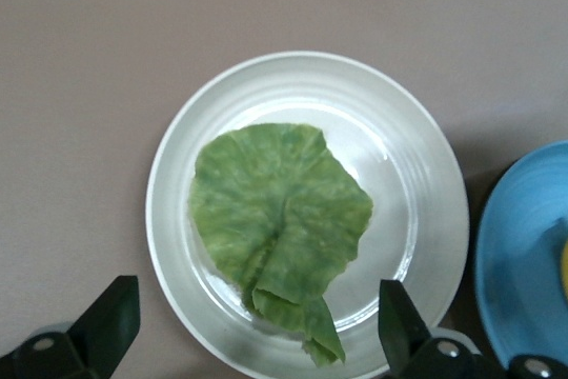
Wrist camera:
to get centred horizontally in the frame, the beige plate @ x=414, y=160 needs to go left.
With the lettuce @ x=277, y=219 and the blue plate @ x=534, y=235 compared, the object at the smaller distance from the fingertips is the lettuce.
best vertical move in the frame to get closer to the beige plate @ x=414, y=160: up
